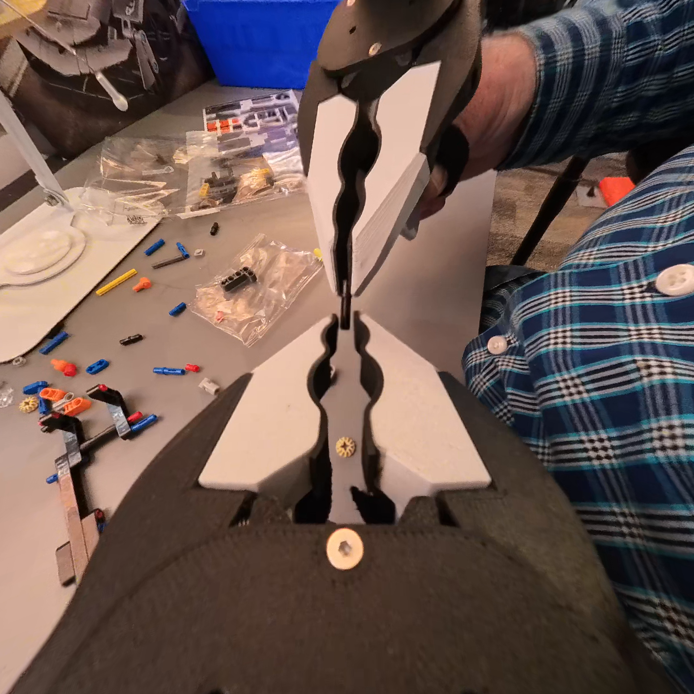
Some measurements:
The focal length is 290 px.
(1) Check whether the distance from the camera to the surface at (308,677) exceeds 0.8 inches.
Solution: Yes.
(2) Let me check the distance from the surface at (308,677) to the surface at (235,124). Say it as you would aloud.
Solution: Twenty-three inches.
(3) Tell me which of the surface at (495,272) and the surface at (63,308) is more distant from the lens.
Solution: The surface at (495,272).
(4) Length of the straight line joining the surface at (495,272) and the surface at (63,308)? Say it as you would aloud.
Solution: Seventeen inches.
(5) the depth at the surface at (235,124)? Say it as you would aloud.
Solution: Seventeen inches.
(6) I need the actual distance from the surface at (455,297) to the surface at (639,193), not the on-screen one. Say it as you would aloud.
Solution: Five inches.
